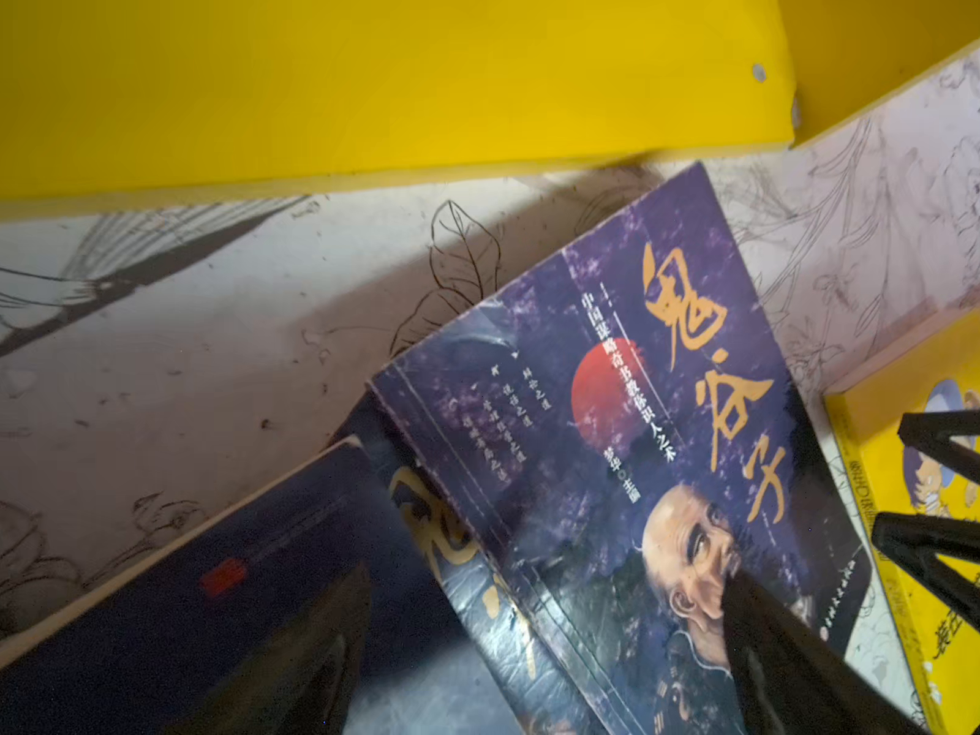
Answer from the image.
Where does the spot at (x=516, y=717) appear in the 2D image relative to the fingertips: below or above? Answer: below
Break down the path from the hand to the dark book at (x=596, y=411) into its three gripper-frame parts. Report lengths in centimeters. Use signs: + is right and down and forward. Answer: [2.0, -0.8, 5.9]
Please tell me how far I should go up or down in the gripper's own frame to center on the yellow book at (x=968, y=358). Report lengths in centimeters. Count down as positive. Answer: 3.1
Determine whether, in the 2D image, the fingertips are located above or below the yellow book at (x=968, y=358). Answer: below
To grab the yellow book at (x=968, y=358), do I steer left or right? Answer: right
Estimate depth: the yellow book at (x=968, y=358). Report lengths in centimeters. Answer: 26.5
